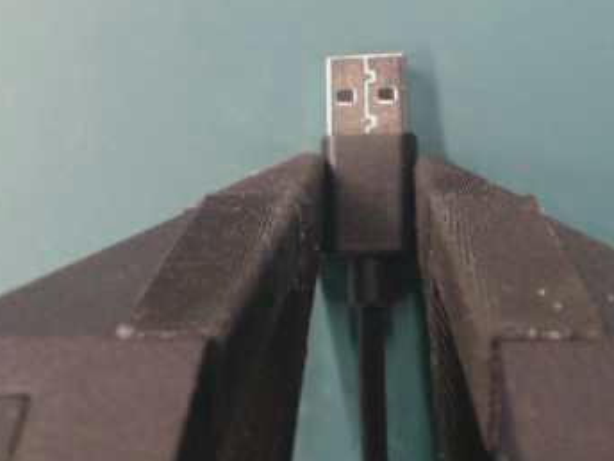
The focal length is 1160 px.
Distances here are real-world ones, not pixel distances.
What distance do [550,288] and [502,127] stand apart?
6.1 centimetres

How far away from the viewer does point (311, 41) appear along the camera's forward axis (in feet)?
0.53

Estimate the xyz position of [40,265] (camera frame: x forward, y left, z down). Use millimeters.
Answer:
(161, 36, 5)

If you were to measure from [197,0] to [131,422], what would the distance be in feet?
0.33

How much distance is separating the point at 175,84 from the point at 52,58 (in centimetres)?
1.9

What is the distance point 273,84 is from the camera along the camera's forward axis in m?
0.16

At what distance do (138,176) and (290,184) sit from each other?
3.6 cm

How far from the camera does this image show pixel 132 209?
0.527 feet

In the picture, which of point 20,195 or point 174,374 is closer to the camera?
point 174,374

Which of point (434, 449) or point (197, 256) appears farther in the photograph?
point (434, 449)

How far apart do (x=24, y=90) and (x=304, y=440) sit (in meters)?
0.06

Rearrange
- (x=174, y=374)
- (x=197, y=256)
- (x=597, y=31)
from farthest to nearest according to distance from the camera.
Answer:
(x=597, y=31)
(x=197, y=256)
(x=174, y=374)

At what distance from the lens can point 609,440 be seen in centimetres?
7.3

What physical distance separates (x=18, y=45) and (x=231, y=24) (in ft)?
0.10

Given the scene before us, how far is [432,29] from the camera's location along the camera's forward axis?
0.16 m

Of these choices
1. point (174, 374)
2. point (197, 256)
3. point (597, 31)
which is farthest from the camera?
point (597, 31)

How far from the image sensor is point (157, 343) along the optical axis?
0.274ft

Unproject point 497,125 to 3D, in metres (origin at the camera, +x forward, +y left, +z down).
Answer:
(0.153, -0.025, -0.014)

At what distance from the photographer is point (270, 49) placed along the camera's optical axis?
0.16 metres

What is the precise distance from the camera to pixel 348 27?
15.9 cm

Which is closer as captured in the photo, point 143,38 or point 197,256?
point 197,256

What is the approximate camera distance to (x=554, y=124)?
0.15m

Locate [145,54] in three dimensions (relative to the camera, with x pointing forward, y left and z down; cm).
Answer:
(16.5, 2.3, -2.5)
